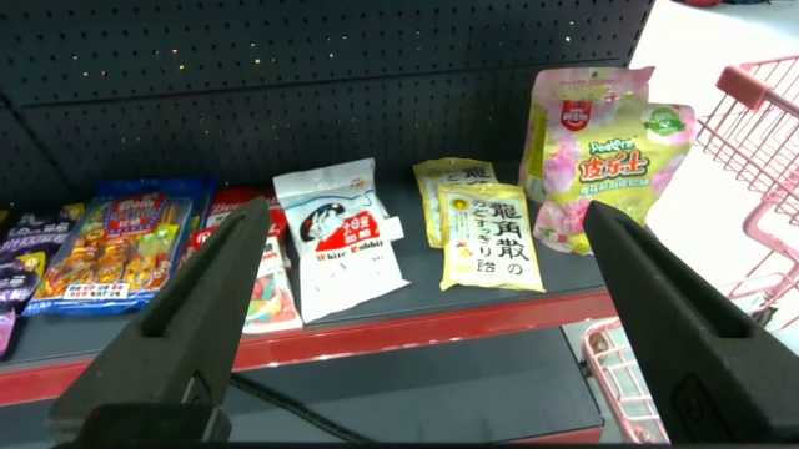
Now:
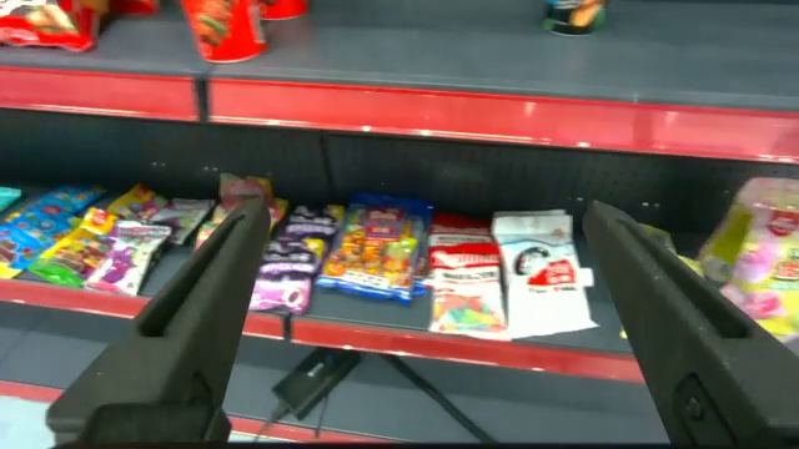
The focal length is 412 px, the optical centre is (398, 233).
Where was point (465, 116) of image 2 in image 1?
out of view
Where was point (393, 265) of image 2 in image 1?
[141, 263]
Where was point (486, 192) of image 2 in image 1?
[271, 152]
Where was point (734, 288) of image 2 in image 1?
[551, 204]
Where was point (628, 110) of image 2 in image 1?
out of view
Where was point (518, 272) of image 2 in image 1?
[305, 238]
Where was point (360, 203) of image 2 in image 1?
[106, 195]
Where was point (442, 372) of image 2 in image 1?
[295, 380]
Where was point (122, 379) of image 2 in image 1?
on the gripper
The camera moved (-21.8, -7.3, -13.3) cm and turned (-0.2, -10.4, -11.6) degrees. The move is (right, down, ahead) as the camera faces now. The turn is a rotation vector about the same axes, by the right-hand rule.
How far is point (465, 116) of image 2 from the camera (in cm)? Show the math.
Same point in image 1: out of view, so can't triangulate
Depth by eye ~ 36.0 cm
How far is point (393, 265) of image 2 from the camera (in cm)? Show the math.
Same point in image 1: (141, 263)
Lens distortion: small
With the camera's turn undone = (141, 263) rotated by (0.2, 10.4, 11.6) degrees = (234, 218)
Shift in x = 234 - 393 = -159 px
Pixels from centre = 234 - 398 = -164 px
Depth = (focal length * move right - pixels from centre * move ahead) / shift = (412 * (-21.8) - (-164) * (-13.3)) / (-159) = (-8981.6 - 2181.2) / (-159) = -11162.8 / (-159) = 70.2 cm
